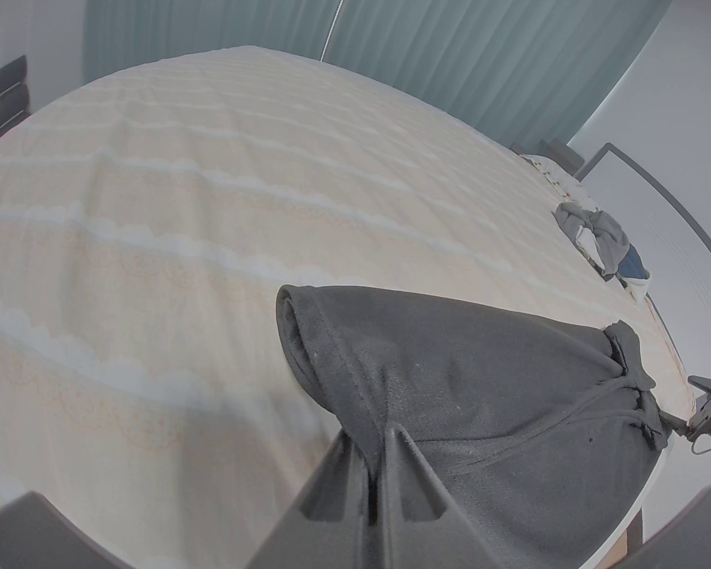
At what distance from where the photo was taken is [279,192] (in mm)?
182

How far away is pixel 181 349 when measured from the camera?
96 mm

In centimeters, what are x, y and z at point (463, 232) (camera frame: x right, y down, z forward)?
(11.6, -5.7, 24.7)

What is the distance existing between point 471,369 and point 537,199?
2.204 feet

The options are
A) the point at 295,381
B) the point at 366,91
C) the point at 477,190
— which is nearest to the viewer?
the point at 295,381

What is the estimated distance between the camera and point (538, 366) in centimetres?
15.7

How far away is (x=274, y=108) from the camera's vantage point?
0.29 metres

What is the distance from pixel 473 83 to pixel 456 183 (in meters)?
1.37

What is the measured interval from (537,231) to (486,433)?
411mm

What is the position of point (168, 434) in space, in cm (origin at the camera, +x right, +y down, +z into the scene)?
(-7.6, 5.8, 7.4)

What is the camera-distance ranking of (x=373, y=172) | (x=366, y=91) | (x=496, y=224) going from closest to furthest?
(x=373, y=172)
(x=496, y=224)
(x=366, y=91)

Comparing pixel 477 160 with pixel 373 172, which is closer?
pixel 373 172

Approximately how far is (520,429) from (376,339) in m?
0.12

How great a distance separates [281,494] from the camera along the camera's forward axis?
0.246 feet

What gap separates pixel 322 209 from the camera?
0.611 ft

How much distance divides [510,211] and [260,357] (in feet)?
1.43

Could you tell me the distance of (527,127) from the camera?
1.27m

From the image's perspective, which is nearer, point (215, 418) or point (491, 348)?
point (215, 418)

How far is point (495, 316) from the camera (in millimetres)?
163

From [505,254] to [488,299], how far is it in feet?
0.34

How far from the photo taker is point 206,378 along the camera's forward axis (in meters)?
0.09

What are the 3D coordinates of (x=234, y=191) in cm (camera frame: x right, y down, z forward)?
(-8.9, -6.9, 16.6)

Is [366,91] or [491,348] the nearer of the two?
[491,348]
